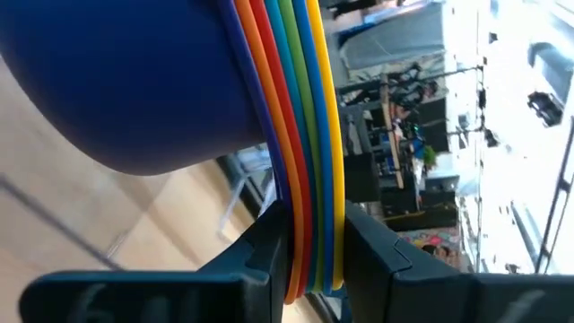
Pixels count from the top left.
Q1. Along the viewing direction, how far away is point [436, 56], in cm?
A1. 364.4 centimeters

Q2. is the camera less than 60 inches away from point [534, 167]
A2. no

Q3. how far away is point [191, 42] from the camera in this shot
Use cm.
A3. 7.5 centimeters

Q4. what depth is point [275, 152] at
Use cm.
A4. 8.2 centimeters

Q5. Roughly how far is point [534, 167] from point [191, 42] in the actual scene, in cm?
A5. 436.7 centimeters

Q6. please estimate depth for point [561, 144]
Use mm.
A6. 2956 millimeters

